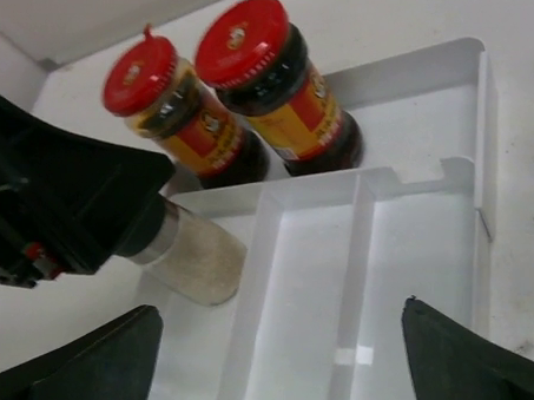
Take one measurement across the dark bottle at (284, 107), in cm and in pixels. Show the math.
Actual size ≈ 12.4 cm
Opposite edges: (223, 14), (325, 170)
Size in the image = √((325 - 223)² + (170 - 14)²) = 186 px
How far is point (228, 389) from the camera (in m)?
0.318
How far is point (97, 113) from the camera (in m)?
0.628
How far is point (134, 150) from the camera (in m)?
0.246
